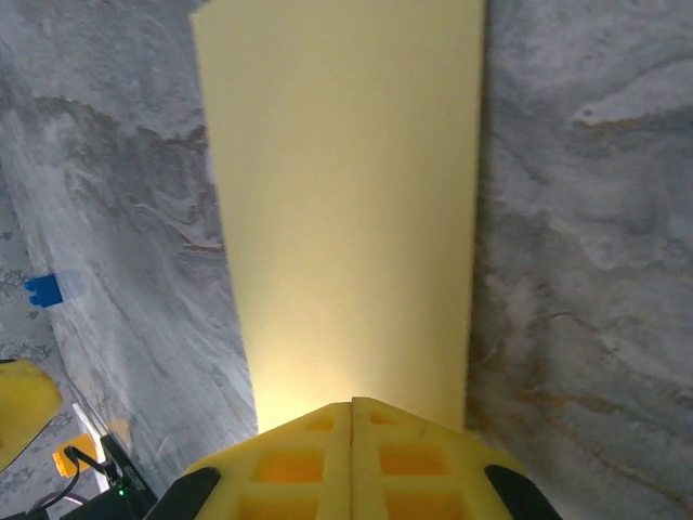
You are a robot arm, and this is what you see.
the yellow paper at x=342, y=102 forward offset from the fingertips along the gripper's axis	1.2 inches.
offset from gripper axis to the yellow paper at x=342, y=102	0.1 inches left and 2.5 inches up.
